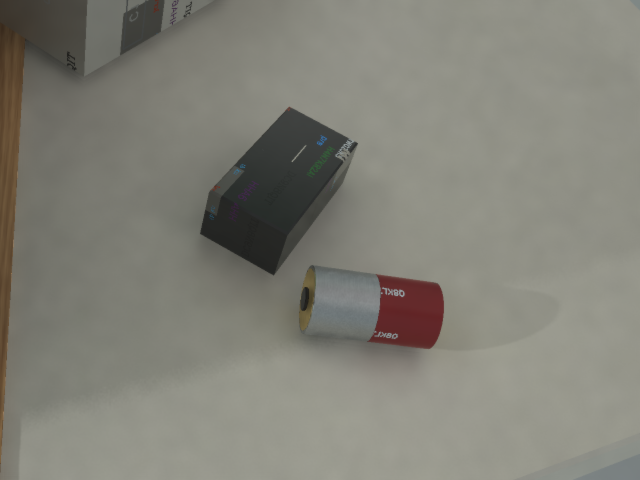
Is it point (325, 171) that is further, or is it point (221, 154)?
point (221, 154)

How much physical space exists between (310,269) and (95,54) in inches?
5.87

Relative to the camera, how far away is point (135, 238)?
313 millimetres

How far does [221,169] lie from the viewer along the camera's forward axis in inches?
13.76

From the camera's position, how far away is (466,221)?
36.8 cm

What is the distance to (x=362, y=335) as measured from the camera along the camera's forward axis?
0.964 feet

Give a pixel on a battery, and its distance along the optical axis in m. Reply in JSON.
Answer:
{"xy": [370, 307], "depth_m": 0.289}

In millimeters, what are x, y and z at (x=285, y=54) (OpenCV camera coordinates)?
(-18, -97, 417)

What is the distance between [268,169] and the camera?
31.8 centimetres

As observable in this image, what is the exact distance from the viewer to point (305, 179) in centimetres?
32.0

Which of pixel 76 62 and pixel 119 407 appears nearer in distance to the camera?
pixel 119 407

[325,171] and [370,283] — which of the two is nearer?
[370,283]

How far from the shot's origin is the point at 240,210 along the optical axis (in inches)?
11.89

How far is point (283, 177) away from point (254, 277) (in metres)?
0.042

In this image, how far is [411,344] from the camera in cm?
30.0

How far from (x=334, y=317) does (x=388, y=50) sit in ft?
0.683

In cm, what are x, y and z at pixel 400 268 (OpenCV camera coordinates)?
(3.4, 1.2, 33.8)
